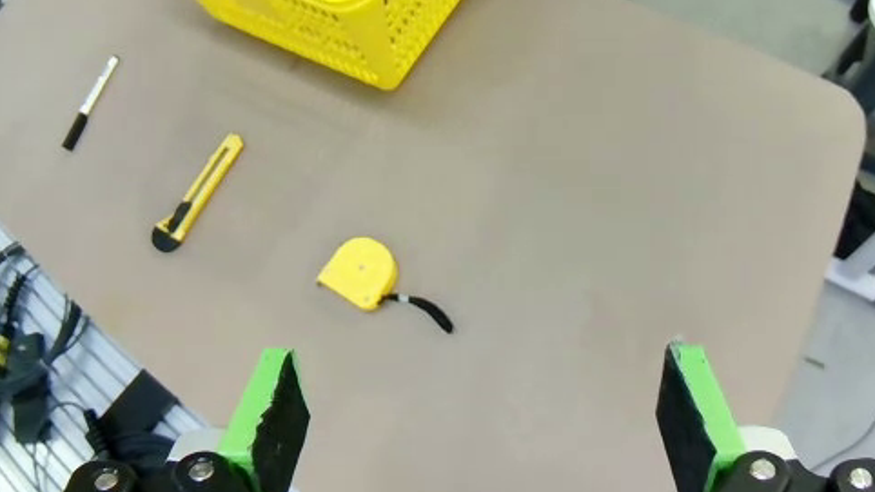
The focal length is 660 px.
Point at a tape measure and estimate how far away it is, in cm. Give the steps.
Position in the image: (360, 271)
Edge pixels: (335, 254), (453, 325)
Apparent size = √((453 − 335)² + (325 − 254)²) = 138 px
Real size ≈ 12.2 cm
Depth = focal length × real size ÷ apparent size = 660 × 12.2 ÷ 138 = 58.3 cm
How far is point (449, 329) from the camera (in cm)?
55.5
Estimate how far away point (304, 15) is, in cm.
57.5
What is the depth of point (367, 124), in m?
0.665
